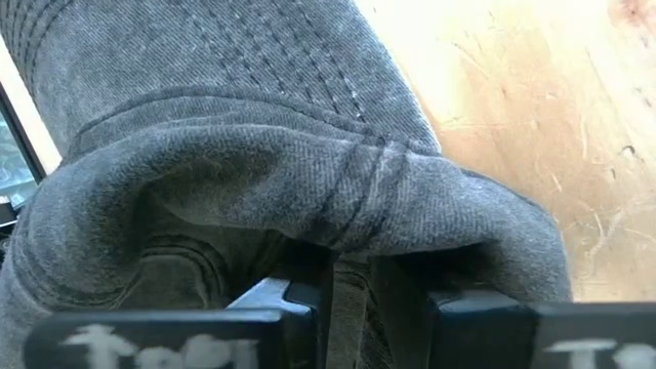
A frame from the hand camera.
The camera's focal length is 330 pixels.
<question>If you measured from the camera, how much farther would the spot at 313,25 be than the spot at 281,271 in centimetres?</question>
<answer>2.4 cm.</answer>
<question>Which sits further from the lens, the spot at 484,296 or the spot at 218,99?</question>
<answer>The spot at 218,99.</answer>
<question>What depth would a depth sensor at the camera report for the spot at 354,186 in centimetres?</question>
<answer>7.6 cm.</answer>
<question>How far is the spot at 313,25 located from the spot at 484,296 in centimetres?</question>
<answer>8.1 cm.</answer>
